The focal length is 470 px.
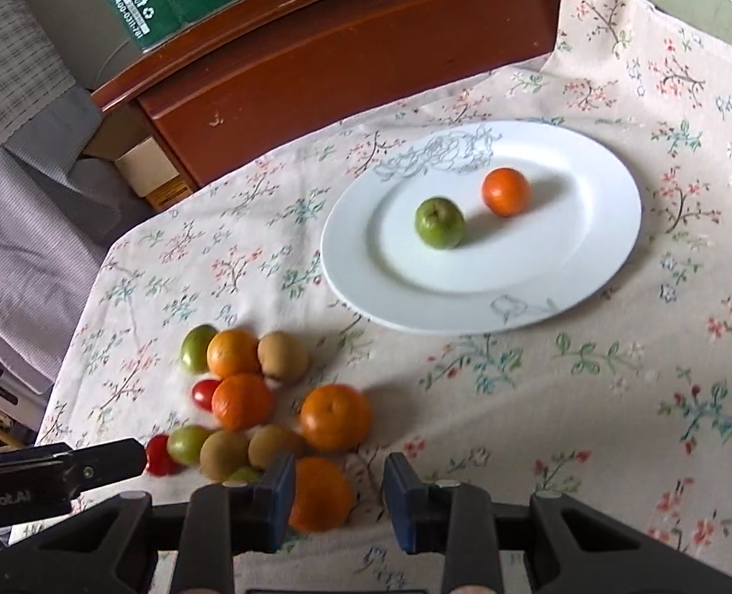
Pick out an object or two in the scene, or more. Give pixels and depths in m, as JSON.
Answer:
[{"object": "orange", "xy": [320, 495], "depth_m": 0.176}]

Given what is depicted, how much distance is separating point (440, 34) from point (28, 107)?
0.543m

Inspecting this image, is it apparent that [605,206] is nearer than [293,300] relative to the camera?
Yes

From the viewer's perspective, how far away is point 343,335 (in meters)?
0.266

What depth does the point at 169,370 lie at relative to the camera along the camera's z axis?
30.7cm

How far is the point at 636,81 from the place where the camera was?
12.11 inches

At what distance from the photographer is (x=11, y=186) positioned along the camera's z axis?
481mm

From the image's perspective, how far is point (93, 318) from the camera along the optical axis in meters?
0.405

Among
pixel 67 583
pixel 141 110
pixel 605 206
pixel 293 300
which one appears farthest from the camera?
pixel 141 110

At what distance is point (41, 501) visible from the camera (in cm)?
12.7

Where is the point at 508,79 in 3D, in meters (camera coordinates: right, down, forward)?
(0.131, -0.202, 0.382)

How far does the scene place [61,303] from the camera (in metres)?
0.595

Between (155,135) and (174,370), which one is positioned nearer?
(174,370)

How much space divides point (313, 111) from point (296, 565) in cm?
38.7

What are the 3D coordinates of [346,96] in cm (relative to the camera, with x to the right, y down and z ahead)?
(-1.6, -19.2, 41.6)

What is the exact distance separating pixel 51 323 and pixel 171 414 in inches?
18.82

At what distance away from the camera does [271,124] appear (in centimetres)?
43.1

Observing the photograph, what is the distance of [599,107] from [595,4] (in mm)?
90
